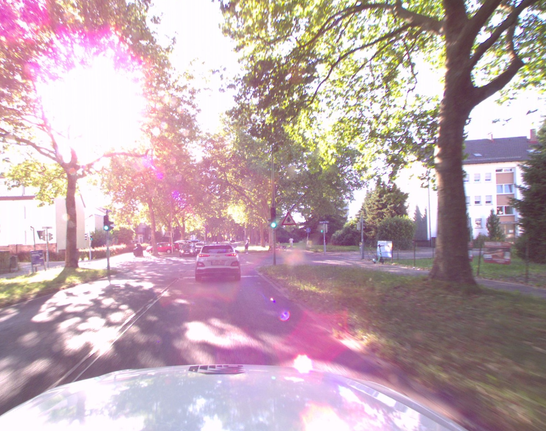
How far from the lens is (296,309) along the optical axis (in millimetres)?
7430

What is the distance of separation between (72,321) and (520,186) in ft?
81.4

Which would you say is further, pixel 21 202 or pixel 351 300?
pixel 21 202

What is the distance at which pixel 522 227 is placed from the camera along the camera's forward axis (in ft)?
73.6

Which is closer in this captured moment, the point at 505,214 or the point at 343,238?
the point at 505,214

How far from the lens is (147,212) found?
45.6m

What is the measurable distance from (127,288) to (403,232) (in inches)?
1380

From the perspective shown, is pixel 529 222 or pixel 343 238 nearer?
pixel 529 222

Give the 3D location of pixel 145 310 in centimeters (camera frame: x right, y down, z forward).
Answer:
(-288, 211, 694)

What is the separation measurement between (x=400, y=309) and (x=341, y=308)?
1.15 metres

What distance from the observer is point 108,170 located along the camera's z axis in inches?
933

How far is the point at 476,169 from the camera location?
4683cm

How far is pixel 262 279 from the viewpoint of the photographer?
13114 mm

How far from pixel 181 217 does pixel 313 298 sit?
51535 mm

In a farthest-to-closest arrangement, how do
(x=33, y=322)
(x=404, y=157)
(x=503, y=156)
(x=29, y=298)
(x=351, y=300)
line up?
1. (x=503, y=156)
2. (x=404, y=157)
3. (x=29, y=298)
4. (x=351, y=300)
5. (x=33, y=322)

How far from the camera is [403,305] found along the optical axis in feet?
22.5

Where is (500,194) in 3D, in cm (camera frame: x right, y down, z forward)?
(2704, -231, 4712)

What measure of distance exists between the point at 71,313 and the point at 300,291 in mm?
5821

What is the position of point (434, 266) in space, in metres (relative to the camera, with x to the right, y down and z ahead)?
(3.90, 1.30, 9.19)

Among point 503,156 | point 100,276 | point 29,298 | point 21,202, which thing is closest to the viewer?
point 29,298

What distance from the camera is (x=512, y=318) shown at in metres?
6.00

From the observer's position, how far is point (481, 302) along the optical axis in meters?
7.12

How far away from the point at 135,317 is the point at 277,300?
3.63m
